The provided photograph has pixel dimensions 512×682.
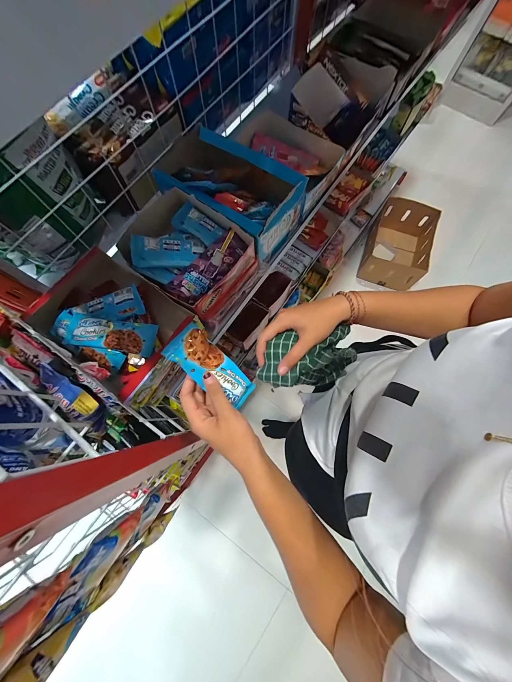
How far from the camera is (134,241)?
0.39 metres

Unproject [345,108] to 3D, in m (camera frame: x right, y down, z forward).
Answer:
(0.181, -0.470, 0.518)

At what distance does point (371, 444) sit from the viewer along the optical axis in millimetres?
235

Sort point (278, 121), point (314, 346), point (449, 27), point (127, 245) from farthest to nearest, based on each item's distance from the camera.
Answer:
point (449, 27) > point (278, 121) > point (127, 245) > point (314, 346)

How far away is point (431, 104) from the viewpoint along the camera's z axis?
3.526ft

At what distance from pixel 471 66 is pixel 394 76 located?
177.0cm

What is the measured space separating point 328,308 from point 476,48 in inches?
88.07

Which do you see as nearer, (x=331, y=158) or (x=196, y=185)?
(x=196, y=185)

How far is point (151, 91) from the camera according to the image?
0.52 meters

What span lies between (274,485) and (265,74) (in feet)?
2.91

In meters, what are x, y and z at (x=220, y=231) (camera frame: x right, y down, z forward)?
(-0.059, -0.183, 0.431)

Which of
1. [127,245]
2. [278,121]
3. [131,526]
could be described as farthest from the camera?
[278,121]

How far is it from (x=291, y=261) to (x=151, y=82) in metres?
0.57

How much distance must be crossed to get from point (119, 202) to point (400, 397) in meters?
0.60

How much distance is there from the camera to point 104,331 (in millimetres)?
375

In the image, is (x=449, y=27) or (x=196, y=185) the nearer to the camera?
(x=196, y=185)

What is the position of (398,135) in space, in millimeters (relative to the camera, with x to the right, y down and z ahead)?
(578, -835, 1042)

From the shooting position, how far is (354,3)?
0.73m

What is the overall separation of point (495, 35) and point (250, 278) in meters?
2.24

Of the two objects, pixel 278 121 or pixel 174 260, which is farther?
pixel 278 121

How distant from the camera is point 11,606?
0.14 metres

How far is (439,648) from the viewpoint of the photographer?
0.14m

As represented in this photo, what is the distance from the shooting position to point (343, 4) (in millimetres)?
720
